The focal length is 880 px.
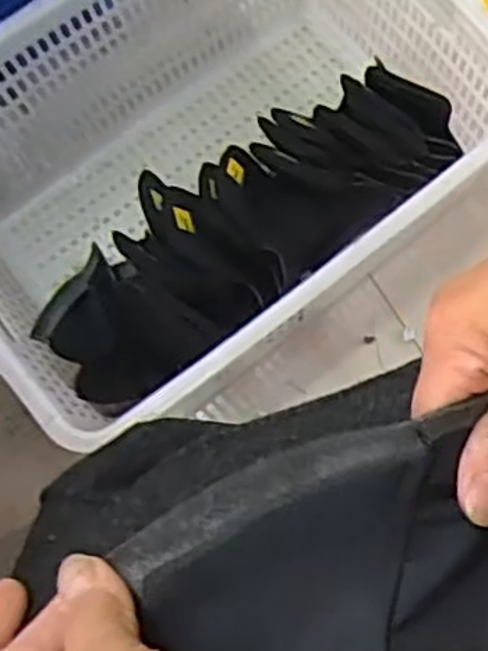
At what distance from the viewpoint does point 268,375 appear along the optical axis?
1053mm

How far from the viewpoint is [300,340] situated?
1.046 metres

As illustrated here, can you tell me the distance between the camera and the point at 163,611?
307mm

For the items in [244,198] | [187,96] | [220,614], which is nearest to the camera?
[220,614]

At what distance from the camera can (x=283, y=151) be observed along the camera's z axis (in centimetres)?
92.5

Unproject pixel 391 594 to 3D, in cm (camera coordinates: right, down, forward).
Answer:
(5.0, 9.0, 29.8)

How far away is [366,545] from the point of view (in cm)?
30.3

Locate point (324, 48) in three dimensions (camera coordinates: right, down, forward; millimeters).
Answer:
(104, -361, 1129)

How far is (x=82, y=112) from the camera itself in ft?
3.501

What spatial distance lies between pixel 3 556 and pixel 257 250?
406 mm

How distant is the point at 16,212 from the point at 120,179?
12.9 cm

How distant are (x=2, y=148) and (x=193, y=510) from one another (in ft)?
2.652

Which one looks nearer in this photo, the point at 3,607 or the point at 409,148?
the point at 3,607

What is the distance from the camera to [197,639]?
0.304 metres

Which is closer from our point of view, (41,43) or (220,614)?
(220,614)

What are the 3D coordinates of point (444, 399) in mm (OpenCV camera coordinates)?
(70, 26, 306)

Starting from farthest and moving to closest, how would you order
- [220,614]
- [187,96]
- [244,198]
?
1. [187,96]
2. [244,198]
3. [220,614]

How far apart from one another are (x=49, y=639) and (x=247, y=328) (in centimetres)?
50.6

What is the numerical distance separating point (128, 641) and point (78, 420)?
552 mm

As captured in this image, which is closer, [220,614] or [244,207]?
[220,614]

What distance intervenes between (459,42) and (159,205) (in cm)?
36.2

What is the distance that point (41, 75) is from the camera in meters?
0.972

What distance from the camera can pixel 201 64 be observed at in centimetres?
111.5
